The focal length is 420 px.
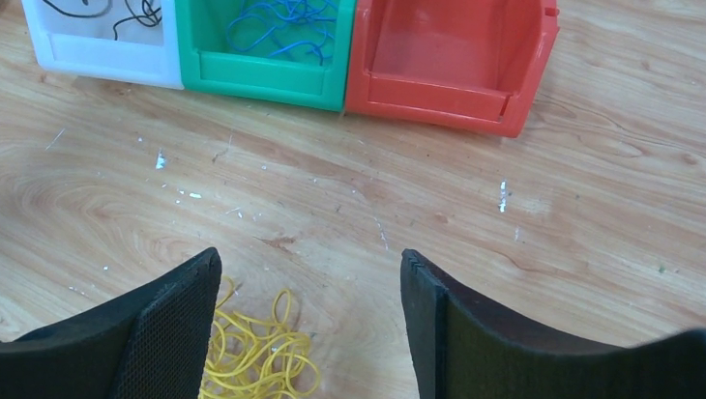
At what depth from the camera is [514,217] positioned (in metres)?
0.291

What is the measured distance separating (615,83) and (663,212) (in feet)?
0.350

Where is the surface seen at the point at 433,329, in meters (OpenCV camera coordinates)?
(0.020, 0.032, 0.103)

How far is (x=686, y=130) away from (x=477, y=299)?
313mm

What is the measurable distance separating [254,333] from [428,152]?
176 mm

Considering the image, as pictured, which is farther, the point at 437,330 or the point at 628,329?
the point at 628,329

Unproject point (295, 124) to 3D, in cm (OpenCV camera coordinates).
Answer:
(-4.5, -5.8, 32.1)

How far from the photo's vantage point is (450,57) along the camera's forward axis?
342 mm

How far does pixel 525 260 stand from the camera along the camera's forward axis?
280mm

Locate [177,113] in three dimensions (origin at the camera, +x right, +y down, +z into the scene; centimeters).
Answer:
(-14.1, -6.9, 32.5)

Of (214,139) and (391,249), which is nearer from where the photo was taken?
(391,249)

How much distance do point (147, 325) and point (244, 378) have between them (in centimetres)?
18.7

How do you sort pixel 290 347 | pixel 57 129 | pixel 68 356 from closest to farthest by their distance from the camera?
1. pixel 68 356
2. pixel 290 347
3. pixel 57 129

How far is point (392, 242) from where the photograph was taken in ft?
0.935

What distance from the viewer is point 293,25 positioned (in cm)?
35.4

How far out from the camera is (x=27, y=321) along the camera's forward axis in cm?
26.4

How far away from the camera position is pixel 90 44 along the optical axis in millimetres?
297

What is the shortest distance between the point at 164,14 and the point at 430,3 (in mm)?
217

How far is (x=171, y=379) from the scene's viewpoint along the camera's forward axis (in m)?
0.097

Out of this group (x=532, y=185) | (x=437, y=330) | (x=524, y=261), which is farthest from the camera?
(x=532, y=185)

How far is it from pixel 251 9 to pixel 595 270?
331 millimetres

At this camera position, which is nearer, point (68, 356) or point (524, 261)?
point (68, 356)

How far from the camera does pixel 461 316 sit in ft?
0.283
